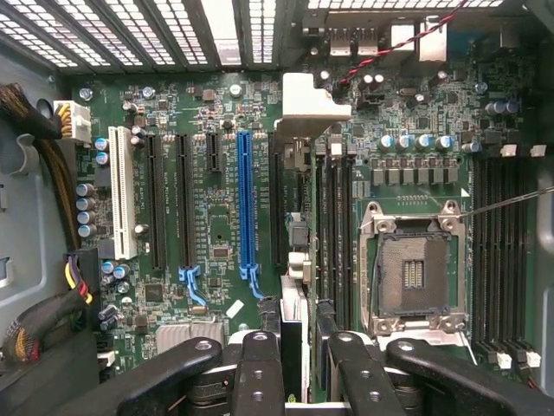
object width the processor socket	0.077 m.
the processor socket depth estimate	0.240 m.
